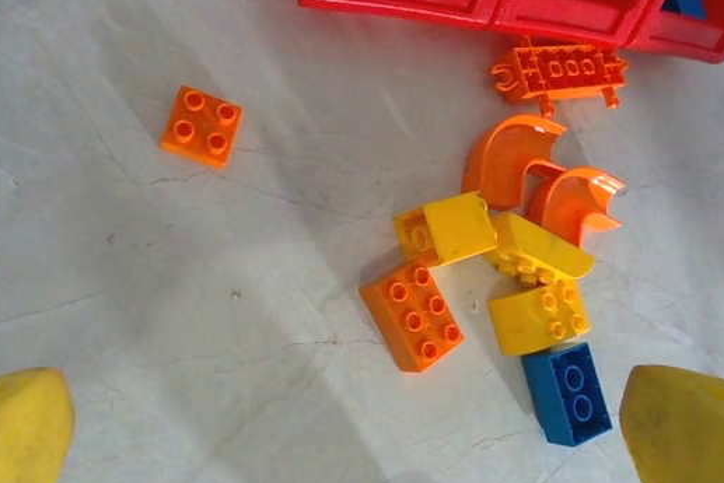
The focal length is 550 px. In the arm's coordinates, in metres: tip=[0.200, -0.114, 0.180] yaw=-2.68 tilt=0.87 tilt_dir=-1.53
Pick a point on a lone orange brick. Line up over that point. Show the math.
Lone orange brick: pixel (202, 123)
Where the gripper would land: (175, 382)
Error right in the picture: about 0.001 m
Error up in the picture: about 0.116 m
Picture right, in the arm's axes = (cos(yaw), sin(yaw)) = (cos(-2.68), sin(-2.68)) = (-0.895, -0.445)
Picture up, in the arm's axes = (-sin(yaw), cos(yaw)) = (0.445, -0.895)
Move = error right * picture right + error up * picture up = 0.001 * (-0.895, -0.445) + 0.116 * (0.445, -0.895) = (0.051, -0.104) m
Target = tip + move = (0.200, -0.114) + (0.051, -0.104) = (0.251, -0.218) m
Distance to move = sqrt(0.051^2 + (-0.104)^2) = 0.116 m
Lined up before moving (within 0.02 m)? 0.116 >= 0.02, so no
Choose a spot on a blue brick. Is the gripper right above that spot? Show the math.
Blue brick: pixel (567, 392)
Where the gripper would land: (175, 382)
Error right in the picture: about 0.206 m
Error up in the picture: about -0.009 m
Picture right, in the arm's axes = (cos(yaw), sin(yaw)) = (cos(-2.68), sin(-2.68)) = (-0.895, -0.445)
Picture up, in the arm's axes = (-sin(yaw), cos(yaw)) = (0.445, -0.895)
Move = error right * picture right + error up * picture up = 0.206 * (-0.895, -0.445) + (-0.009) * (0.445, -0.895) = (-0.188, -0.084) m
Target = tip + move = (0.200, -0.114) + (-0.188, -0.084) = (0.012, -0.198) m
Distance to move = sqrt((-0.188)^2 + (-0.084)^2) = 0.206 m
Lined up (within 0.02 m)? 0.206 >= 0.02, so no
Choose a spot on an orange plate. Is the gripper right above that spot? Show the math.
Orange plate: pixel (559, 74)
Where the gripper would land: (175, 382)
Error right in the picture: about 0.222 m
Error up in the picture: about 0.186 m
Picture right, in the arm's axes = (cos(yaw), sin(yaw)) = (cos(-2.68), sin(-2.68)) = (-0.895, -0.445)
Picture up, in the arm's axes = (-sin(yaw), cos(yaw)) = (0.445, -0.895)
Move = error right * picture right + error up * picture up = 0.222 * (-0.895, -0.445) + 0.186 * (0.445, -0.895) = (-0.116, -0.265) m
Target = tip + move = (0.200, -0.114) + (-0.116, -0.265) = (0.084, -0.379) m
Distance to move = sqrt((-0.116)^2 + (-0.265)^2) = 0.289 m
Lined up (within 0.02 m)? 0.289 >= 0.02, so no
